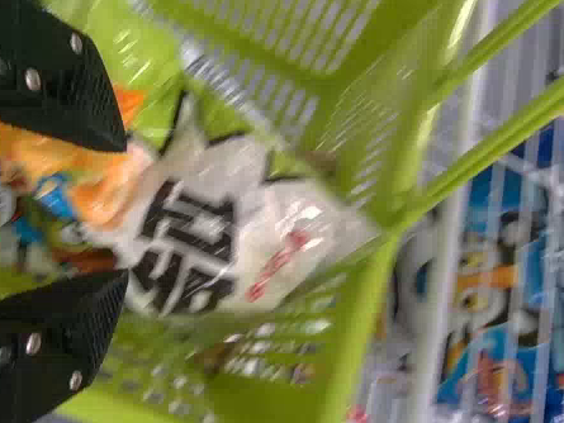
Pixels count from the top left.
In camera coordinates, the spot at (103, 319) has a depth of 6.1 inches.
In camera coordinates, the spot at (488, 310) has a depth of 16.1 inches.
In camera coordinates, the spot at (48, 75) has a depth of 5.3 inches.
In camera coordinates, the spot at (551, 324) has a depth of 14.6 inches.
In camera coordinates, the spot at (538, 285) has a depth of 15.2 inches.
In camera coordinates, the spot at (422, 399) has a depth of 9.6 inches.
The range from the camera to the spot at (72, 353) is 5.5 inches.
